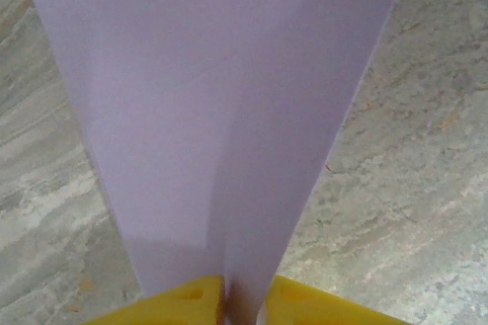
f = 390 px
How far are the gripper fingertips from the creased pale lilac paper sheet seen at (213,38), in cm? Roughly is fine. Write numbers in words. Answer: Seven centimetres
